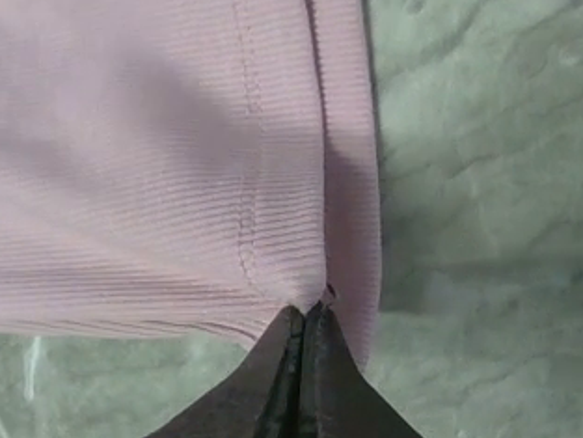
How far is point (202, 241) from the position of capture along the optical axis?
6.57 inches

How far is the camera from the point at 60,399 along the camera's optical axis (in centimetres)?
22.2

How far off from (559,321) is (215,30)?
0.10 meters

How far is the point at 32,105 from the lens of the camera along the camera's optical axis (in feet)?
0.60

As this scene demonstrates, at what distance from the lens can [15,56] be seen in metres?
0.18

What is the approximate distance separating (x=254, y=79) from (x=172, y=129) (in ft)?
0.07

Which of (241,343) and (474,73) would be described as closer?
(474,73)

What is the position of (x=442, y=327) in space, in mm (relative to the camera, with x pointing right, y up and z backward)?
(36, -25, -170)

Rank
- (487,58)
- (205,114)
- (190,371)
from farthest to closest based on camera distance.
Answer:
(190,371), (205,114), (487,58)

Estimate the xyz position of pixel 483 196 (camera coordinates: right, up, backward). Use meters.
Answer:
(0.042, 0.005, -0.157)

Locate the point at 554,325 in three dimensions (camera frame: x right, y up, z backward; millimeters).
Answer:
(59, -24, -160)

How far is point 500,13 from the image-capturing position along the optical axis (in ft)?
0.47

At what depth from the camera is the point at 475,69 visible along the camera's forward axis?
14.9 cm

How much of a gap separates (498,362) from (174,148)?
3.54 inches

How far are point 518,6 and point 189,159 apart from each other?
3.07 inches

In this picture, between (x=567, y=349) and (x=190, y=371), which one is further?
(x=190, y=371)

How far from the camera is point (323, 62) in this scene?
15.8 cm

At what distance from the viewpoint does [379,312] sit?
0.17 m

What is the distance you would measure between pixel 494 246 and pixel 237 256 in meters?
0.06

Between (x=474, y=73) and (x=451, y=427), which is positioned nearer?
(x=474, y=73)

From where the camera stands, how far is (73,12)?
175 mm

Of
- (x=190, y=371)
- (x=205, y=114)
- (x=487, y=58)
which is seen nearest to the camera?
(x=487, y=58)
